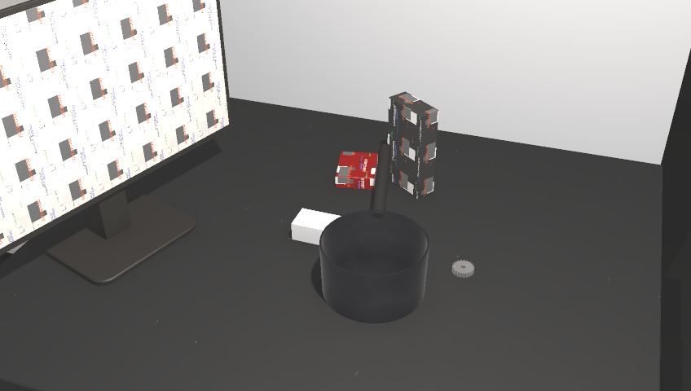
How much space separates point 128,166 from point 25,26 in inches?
12.27

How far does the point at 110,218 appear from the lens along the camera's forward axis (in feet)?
4.349

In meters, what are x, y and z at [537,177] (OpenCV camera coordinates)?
(0.378, -0.034, 1.511)

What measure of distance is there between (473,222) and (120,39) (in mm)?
679

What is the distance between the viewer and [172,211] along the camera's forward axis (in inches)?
55.44

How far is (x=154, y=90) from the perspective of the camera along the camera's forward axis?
1.294 m

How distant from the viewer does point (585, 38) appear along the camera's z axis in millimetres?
1593

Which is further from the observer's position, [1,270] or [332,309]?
[1,270]

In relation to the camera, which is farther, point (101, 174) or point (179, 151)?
point (179, 151)

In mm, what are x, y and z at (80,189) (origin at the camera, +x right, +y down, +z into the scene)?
(-428, -10, 1239)

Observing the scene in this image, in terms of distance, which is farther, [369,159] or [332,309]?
[369,159]

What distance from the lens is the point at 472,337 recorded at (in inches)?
45.11

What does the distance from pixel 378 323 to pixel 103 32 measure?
61.2 cm

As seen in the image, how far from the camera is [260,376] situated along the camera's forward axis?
108.5 cm

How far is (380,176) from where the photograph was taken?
131.6 centimetres

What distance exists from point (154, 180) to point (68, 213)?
292 mm

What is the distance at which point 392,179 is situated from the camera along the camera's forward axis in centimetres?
149.9
